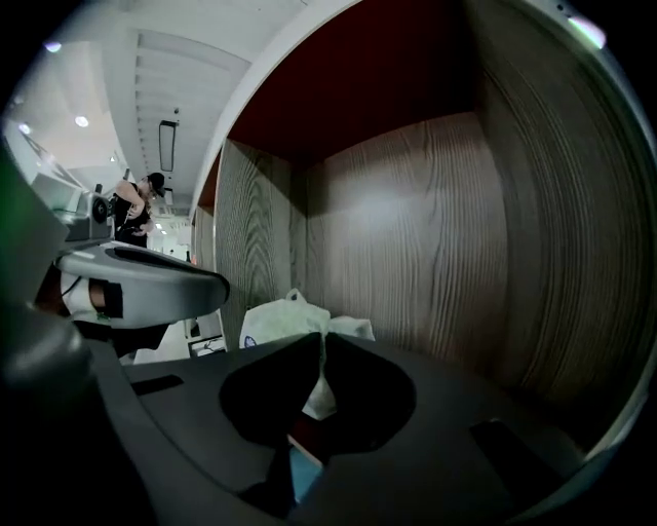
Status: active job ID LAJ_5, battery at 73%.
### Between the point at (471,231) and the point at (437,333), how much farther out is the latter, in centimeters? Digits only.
2.0

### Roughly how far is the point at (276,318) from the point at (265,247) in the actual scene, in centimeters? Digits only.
9.7

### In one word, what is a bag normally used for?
Carrying

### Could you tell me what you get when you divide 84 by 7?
84 divided by 7 is 12.

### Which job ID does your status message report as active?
Job ID LAJ_5

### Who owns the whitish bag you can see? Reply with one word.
Unknown

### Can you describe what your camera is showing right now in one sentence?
My dark gripper is in front of a whitish bag in a wood-grain compartment, with a person in a dark cap in a bright room off to the left.

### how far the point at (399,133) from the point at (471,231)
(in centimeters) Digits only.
12.9

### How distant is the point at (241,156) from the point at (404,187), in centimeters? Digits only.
19.2

